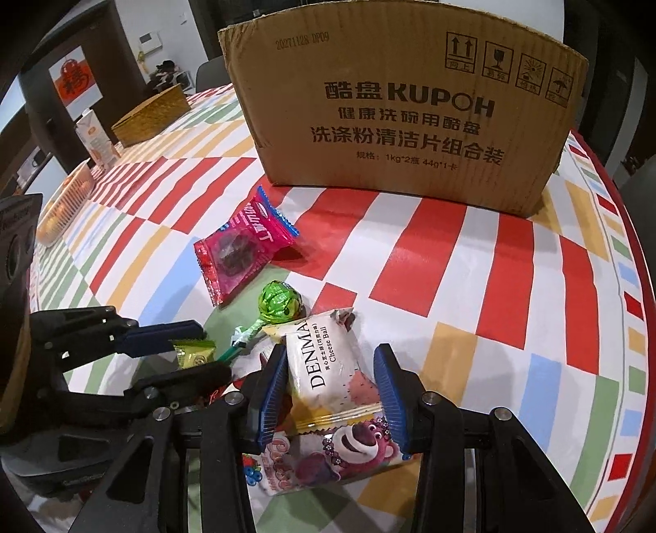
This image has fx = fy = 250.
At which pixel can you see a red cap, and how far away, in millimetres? not in view
What's the distance to the wicker box seen at (151, 115) from the camera position? Give it in millimetres. Roughly is fine. Just the number. 397
Where in the image do you see a pink bear packet, and how far from the camera (in millimetres)? (349, 451), 99 mm
At what distance from the camera does the point at (444, 285) appear? Give it in millimetres. Roughly is fine. Just the number. 146
